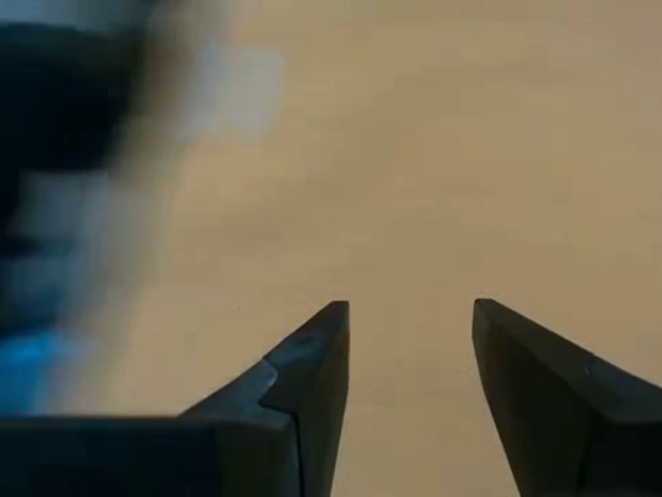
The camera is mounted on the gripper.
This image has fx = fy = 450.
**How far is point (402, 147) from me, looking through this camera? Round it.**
22 centimeters, roughly.

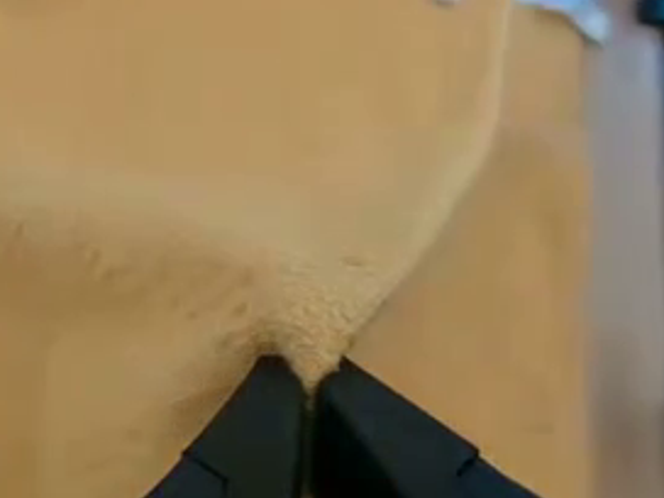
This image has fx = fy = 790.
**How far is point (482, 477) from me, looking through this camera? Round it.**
7 centimeters, roughly.

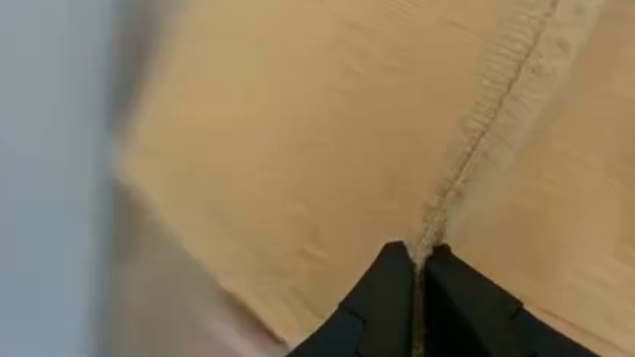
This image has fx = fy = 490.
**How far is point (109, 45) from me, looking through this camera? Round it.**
20 centimeters, roughly.

